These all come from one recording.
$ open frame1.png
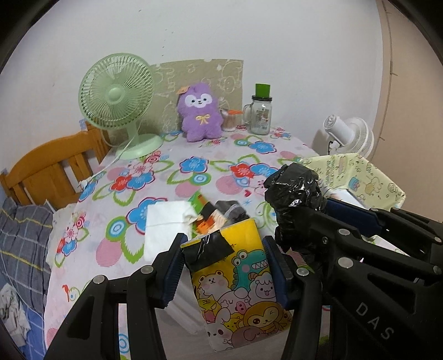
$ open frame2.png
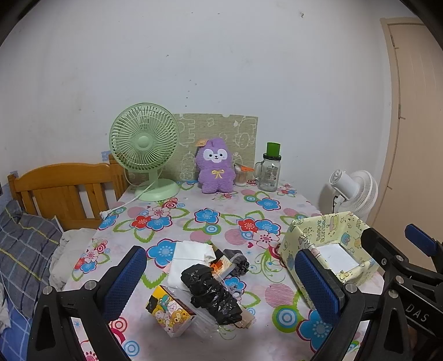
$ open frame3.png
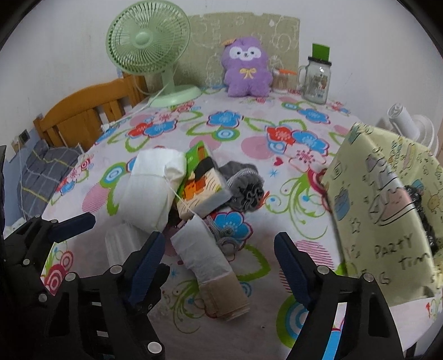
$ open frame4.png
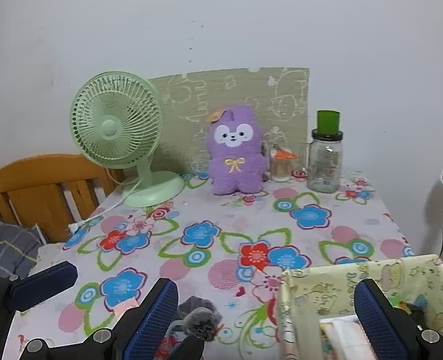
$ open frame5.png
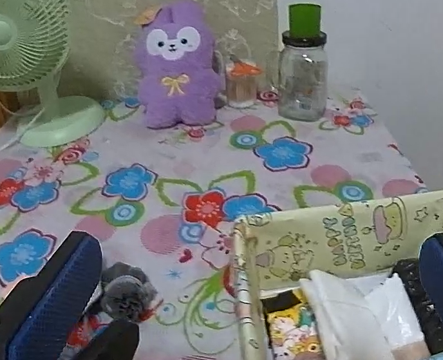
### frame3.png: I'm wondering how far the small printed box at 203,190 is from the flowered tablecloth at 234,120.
About 230mm, straight-line.

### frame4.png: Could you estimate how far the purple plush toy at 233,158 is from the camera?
It's 587mm away.

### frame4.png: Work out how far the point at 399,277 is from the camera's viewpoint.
226mm or so.

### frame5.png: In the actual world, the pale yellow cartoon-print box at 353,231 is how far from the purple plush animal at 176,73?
I'd say 408mm.

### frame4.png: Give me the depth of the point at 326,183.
Roughly 552mm from the viewpoint.

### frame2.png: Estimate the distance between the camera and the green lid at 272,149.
I'd say 638mm.

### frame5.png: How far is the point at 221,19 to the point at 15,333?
Roughly 691mm in a straight line.

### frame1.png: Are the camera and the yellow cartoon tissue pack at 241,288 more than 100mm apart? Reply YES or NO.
NO

